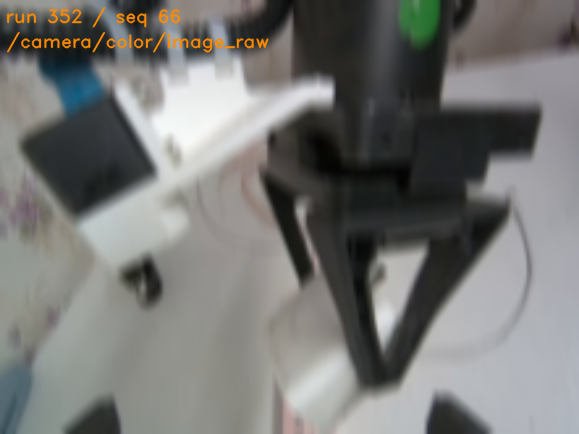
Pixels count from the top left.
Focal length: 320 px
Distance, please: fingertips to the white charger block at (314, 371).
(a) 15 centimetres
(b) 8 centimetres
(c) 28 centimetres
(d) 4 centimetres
d
